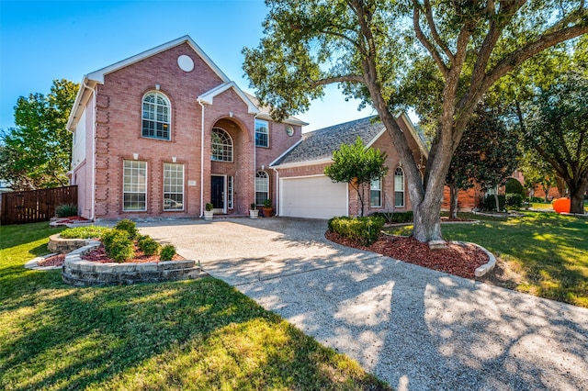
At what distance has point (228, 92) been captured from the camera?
1608 cm

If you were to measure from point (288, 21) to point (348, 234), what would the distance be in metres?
6.67

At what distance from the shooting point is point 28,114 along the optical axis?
22781 mm

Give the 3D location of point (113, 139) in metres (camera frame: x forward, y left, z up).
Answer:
(12.91, 8.29, 2.59)

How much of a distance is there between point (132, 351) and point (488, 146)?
16.4 m

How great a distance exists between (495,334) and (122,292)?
16.3ft

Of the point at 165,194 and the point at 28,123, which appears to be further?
the point at 28,123

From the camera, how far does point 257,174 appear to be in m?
18.3

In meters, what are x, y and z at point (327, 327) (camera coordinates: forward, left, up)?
(3.24, -0.39, -1.52)

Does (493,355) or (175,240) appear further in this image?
(175,240)

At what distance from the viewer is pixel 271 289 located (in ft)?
14.5

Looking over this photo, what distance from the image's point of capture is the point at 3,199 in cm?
1416

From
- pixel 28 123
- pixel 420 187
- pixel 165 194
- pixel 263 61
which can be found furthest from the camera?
pixel 28 123

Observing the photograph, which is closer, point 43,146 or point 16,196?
point 16,196

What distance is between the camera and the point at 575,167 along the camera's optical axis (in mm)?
18375

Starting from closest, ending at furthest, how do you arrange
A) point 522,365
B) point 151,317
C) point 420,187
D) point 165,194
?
point 522,365, point 151,317, point 420,187, point 165,194

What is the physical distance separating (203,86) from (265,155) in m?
5.45

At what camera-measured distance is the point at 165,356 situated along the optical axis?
8.46 ft

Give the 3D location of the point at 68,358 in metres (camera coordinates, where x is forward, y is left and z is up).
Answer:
(2.57, 2.06, -1.49)

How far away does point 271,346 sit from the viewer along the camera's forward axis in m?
2.77

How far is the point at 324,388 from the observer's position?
87.2 inches

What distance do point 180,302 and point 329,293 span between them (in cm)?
215

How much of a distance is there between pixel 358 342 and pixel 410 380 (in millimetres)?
633
